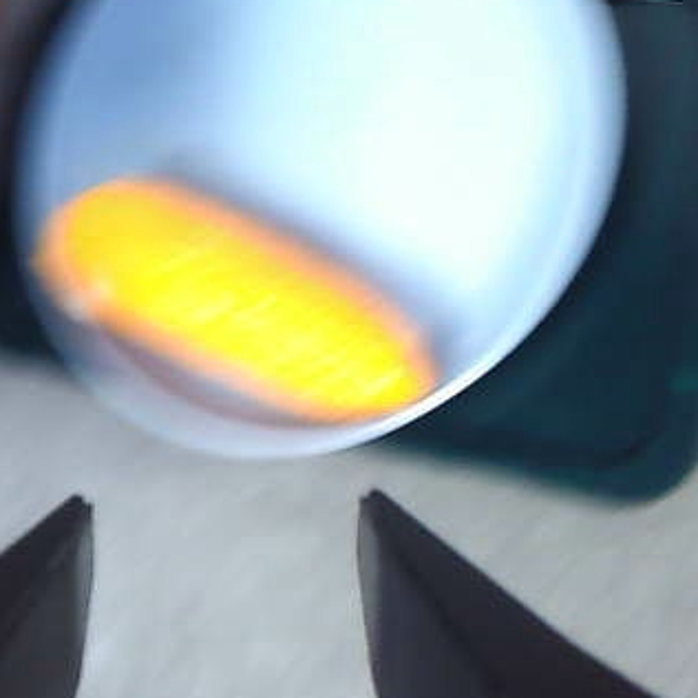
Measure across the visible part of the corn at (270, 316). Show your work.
Real span ≈ 13.6 cm
Opposite edges: (53, 216), (430, 390)
Span in the image = √((430 − 53)² + (390 − 216)²) = 415 px
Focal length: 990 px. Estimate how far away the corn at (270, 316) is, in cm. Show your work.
Distance from the camera = focal length × real span ÷ span in the image = 990 × 13.6 ÷ 415 = 32.4 cm
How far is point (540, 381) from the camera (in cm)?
29.5
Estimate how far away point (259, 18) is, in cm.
36.7
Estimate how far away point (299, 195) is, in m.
0.345
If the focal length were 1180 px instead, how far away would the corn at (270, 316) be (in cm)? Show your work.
Distance from the camera = focal length × real span ÷ span in the image = 1180 × 13.6 ÷ 415 = 38.7 cm
